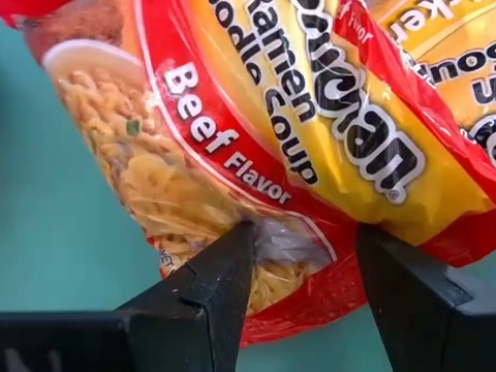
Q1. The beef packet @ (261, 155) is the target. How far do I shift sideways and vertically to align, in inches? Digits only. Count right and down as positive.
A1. (-0.7, -1.2)

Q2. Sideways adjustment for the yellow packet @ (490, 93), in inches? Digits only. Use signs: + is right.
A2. 1.9

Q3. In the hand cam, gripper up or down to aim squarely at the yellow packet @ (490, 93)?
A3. up

